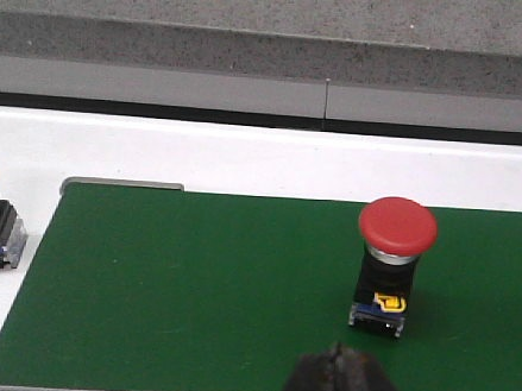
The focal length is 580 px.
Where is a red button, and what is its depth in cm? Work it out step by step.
Location: (397, 226)
Edge pixels: (359, 226), (436, 226)
Span in pixels = 436 - 359 = 77 px
True span ≈ 3.8 cm
Depth = focal length · true span / span in pixels = 580 · 3.8 / 77 = 28.6 cm
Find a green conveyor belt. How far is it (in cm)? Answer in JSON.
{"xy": [159, 291], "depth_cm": 33.3}
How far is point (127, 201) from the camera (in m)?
0.377
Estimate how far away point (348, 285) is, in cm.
34.6
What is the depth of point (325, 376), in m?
0.104
